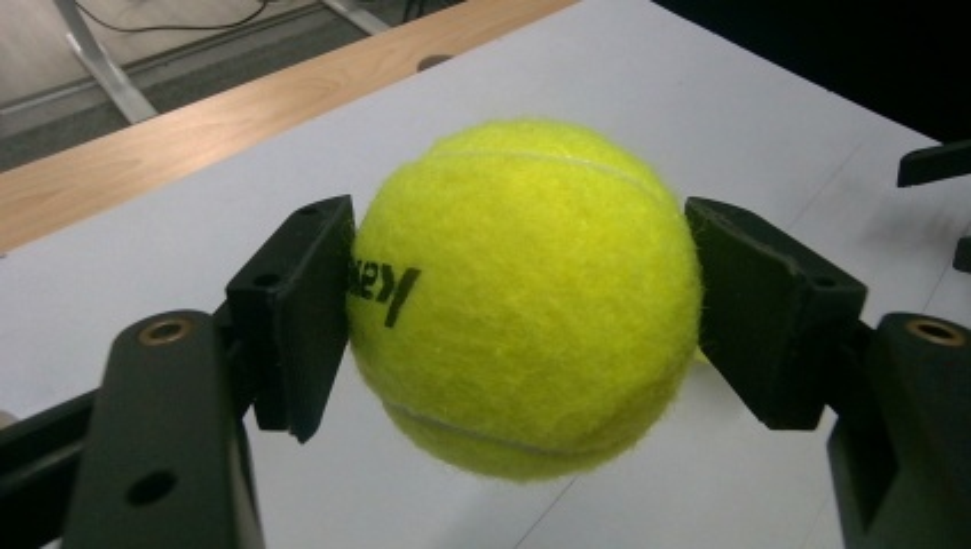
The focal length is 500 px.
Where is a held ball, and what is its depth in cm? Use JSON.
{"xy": [523, 300], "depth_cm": 7.9}
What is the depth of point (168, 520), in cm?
4.6
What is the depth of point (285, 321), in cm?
7.6
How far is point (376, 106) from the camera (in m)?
0.39
